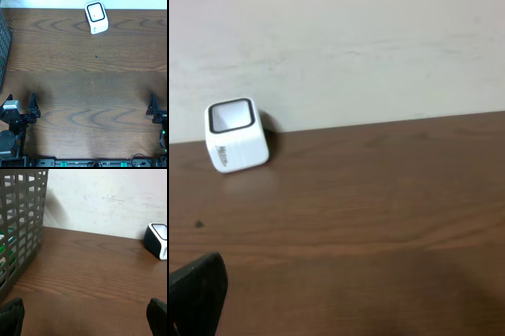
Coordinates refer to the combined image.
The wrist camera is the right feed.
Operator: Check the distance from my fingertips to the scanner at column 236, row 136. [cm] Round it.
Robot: 44 centimetres away.
